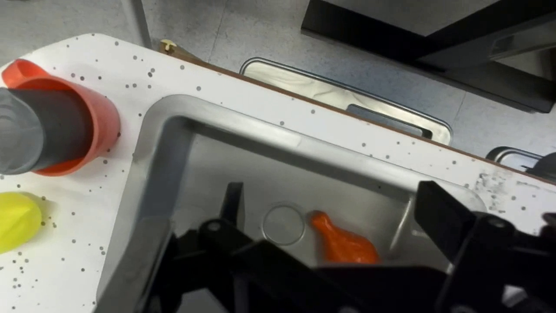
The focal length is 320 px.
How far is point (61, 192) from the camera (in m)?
0.250
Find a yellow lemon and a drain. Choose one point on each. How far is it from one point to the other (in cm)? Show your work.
Yellow lemon: at (20, 211), depth: about 23.7 cm
Drain: at (284, 221), depth: about 31.2 cm
Gap in the image plane: about 20.0 cm
Depth gap = 31.2 - 23.7 = 7.5 cm
Total distance = sqrt(gap in the image plane^2 + depth gap^2) = sqrt(20.0^2 + 7.5^2) = 21.4 cm
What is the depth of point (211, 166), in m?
0.307
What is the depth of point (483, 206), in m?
0.224
